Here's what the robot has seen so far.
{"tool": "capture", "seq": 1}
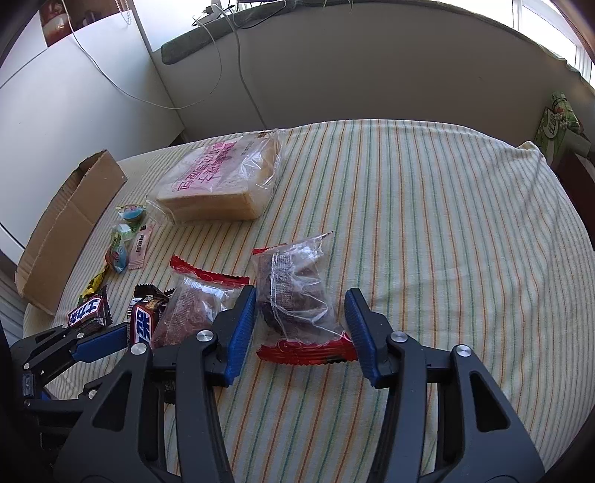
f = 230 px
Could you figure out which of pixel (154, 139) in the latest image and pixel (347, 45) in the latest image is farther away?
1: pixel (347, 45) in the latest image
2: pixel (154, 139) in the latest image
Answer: 2
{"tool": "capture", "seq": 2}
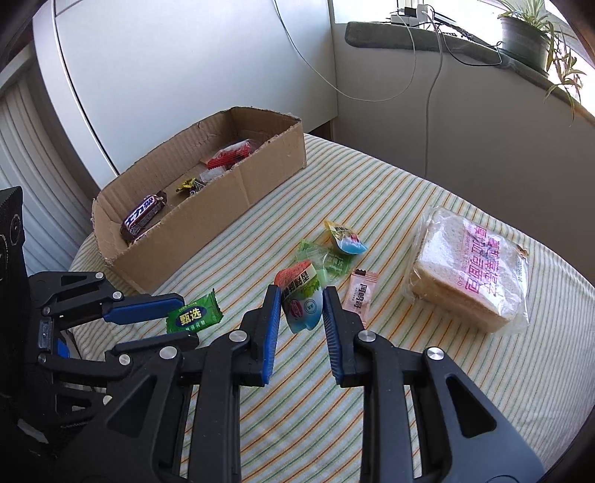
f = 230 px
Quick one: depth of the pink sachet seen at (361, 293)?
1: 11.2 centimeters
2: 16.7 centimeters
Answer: 2
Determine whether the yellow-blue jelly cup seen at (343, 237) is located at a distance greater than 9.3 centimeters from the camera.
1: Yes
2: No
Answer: 1
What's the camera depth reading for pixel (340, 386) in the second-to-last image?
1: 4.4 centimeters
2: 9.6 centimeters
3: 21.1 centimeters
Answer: 2
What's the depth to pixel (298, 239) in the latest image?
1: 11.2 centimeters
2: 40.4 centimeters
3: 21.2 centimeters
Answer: 3
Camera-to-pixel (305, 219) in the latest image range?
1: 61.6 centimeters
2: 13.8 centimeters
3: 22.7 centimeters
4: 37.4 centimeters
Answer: 3
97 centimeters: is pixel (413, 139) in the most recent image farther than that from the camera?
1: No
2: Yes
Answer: 1
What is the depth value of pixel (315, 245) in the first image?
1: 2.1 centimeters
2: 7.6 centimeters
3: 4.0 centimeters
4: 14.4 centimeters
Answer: 4
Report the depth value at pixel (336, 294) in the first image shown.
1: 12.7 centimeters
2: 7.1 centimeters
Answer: 1
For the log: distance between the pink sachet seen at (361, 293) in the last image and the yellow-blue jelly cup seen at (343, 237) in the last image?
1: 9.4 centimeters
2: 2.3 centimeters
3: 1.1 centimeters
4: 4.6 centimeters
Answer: 4
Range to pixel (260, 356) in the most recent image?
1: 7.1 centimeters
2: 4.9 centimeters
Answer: 1
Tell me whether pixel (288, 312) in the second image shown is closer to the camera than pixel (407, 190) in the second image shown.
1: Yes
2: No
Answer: 1
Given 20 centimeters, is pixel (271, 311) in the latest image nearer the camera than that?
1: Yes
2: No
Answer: 1
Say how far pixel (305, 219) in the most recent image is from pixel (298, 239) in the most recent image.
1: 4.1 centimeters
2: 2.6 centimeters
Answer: 2
